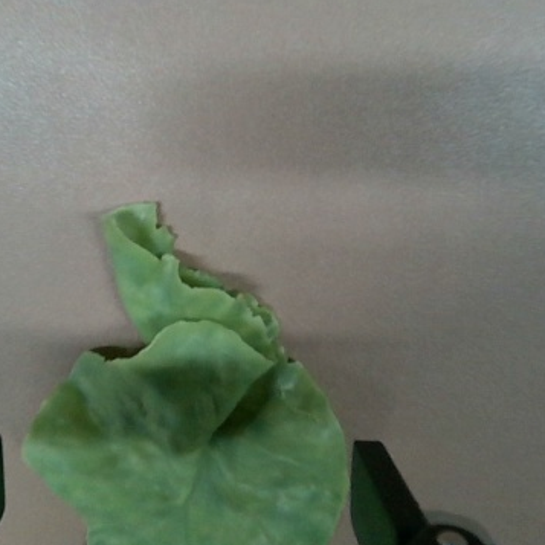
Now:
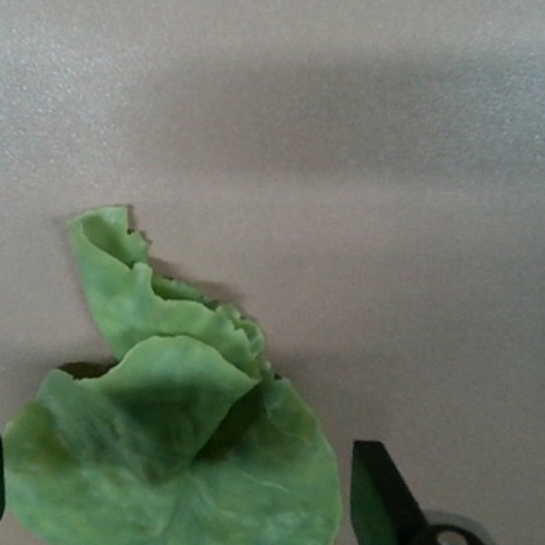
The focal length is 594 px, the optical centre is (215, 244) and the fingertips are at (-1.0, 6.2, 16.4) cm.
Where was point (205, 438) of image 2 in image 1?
[225, 414]
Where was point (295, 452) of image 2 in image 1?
[306, 429]
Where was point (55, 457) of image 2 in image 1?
[87, 432]
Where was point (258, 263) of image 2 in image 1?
[274, 255]
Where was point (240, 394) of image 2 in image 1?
[257, 375]
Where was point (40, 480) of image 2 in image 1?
[73, 452]
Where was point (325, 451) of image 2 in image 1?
[334, 427]
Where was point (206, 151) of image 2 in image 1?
[228, 154]
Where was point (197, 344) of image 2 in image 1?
[219, 328]
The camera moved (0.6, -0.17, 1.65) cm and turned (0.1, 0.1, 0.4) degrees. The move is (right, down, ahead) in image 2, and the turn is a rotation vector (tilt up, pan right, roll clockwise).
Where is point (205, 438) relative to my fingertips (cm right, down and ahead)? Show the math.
Same point in image 1: (225, 414)
Lens distortion: small
Corrected for the turn = (225, 414) rotated by (-0.1, -0.1, -0.4) degrees = (225, 415)
Disparity in y = 415 − 438 = -23 px
Pixels from centre = 415 − 244 = 171 px
Depth = (focal length × move down − pixels from centre × move ahead) ÷ disparity = (594 × (-0.17) − 171 × 1.65) ÷ (-23) = (-100.98 − 282.15) ÷ (-23) = -383.13 ÷ (-23) = 16.7 cm
Right of the camera = (x − centre x) × depth ÷ focal length = (205 − 215) × 16.7 ÷ 594 = -0.3 cm
Down from the camera = (y − centre y) × depth ÷ focal length = (438 − 244) × 16.7 ÷ 594 = 5.5 cm
Offset = (right, down, depth) − fingertips = (-0.3, 5.5, 16.7) − (-1.0, 6.2, 16.4) = (0.7, -0.7, 0.3) cm
Would closing now pinch that exact spot? yes
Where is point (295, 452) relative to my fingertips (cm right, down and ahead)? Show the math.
Same point in image 1: (306, 429)
Lens distortion: small
Corrected for the turn = (306, 429) rotated by (-0.1, -0.1, -0.4) degrees = (306, 429)
Disparity in y = 429 − 452 = -23 px
Pixels from centre = 429 − 244 = 185 px
Depth = (focal length × move down − pixels from centre × move ahead) ÷ disparity = (594 × (-0.17) − 185 × 1.65) ÷ (-23) = (-100.98 − 305.25) ÷ (-23) = -406.23 ÷ (-23) = 17.7 cm
Right of the camera = (x − centre x) × depth ÷ focal length = (295 − 215) × 17.7 ÷ 594 = 2.4 cm
Down from the camera = (y − centre y) × depth ÷ focal length = (452 − 244) × 17.7 ÷ 594 = 6.2 cm
Offset = (right, down, depth) − fingertips = (2.4, 6.2, 17.7) − (-1.0, 6.2, 16.4) = (3.4, 0.0, 1.3) cm
Would closing now pinch that exact spot? maybe
